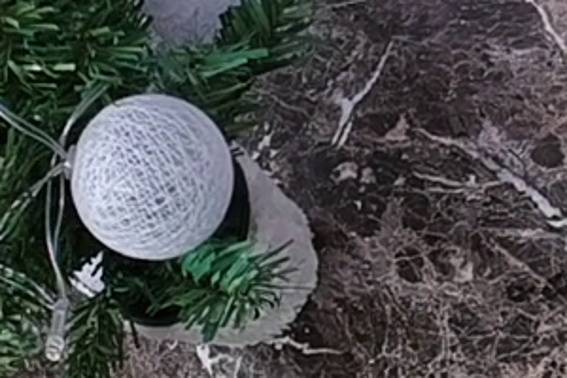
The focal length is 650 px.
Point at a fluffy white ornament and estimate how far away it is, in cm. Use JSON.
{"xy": [152, 180], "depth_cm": 16.8}
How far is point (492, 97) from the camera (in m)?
0.326
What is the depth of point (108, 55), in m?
0.180
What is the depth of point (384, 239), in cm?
31.8
